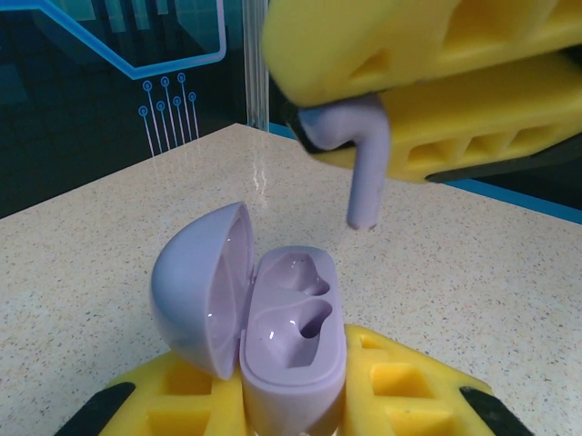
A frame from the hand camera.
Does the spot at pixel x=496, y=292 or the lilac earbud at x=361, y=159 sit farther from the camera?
The spot at pixel x=496, y=292.

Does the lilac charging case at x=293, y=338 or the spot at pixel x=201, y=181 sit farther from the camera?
The spot at pixel x=201, y=181.

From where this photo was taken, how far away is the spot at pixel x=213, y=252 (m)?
It's roughly 0.065 m from the lens.

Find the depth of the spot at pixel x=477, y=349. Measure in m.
I'd estimate 0.330 m.

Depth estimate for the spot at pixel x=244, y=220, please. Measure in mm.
Somewhere near 90 mm.

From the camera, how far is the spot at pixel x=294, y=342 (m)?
About 0.070 m from the camera.

